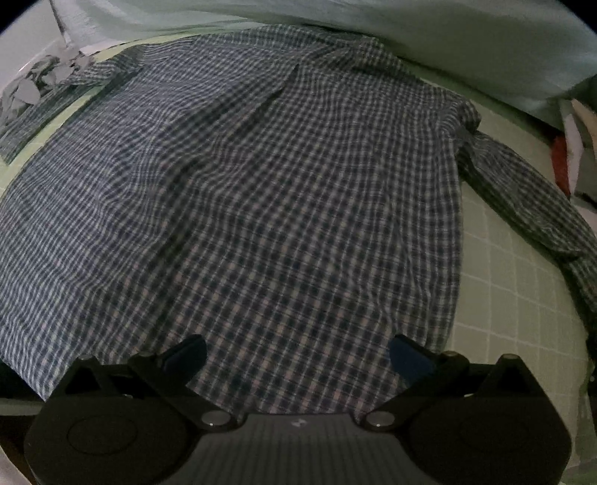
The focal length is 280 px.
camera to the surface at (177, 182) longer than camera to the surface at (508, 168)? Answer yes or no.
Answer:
no
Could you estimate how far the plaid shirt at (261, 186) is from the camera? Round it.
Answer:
Approximately 22 cm.
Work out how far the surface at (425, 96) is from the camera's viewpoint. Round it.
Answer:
Depth: 32 cm.
